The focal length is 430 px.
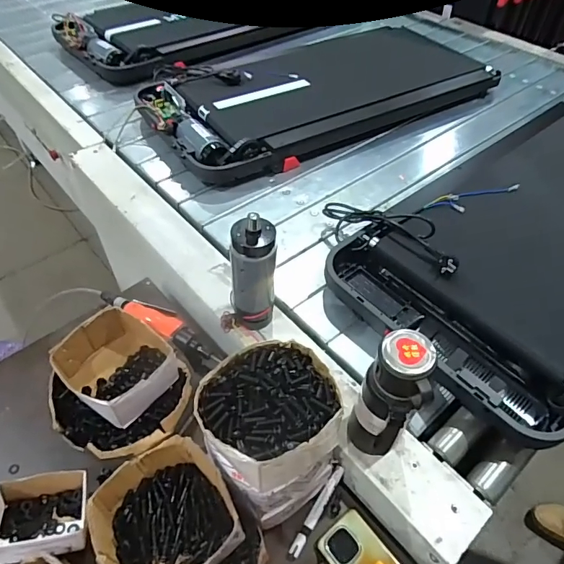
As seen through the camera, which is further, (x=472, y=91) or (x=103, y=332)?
(x=472, y=91)

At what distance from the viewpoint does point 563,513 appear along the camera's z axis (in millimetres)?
1216

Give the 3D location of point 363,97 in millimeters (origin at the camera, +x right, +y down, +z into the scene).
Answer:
(246, -553, 1303)

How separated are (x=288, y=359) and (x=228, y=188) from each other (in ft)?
2.073

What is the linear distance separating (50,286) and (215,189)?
3.523ft

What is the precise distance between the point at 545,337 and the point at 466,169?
0.424 metres

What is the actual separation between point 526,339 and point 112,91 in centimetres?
131.6

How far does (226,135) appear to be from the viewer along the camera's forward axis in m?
1.146

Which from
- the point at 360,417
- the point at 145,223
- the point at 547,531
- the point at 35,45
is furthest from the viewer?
the point at 35,45

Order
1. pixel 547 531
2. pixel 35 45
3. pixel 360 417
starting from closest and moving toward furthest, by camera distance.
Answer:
pixel 360 417
pixel 547 531
pixel 35 45

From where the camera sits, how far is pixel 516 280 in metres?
0.899

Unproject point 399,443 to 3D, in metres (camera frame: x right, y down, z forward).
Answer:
(0.182, 0.249, 0.670)

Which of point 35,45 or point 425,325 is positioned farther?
point 35,45

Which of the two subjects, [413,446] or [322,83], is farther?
[322,83]

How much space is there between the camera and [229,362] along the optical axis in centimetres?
54.0

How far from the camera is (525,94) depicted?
137.6 cm

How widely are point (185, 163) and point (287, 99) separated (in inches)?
15.53

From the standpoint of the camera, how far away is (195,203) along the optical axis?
1.036 meters

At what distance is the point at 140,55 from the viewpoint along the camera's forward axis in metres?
1.365

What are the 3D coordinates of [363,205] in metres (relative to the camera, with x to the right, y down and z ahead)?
(0.193, -0.183, 1.034)

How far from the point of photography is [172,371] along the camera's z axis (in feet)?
2.275

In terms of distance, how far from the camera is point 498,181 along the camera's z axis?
1.034 metres

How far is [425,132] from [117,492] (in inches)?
46.41
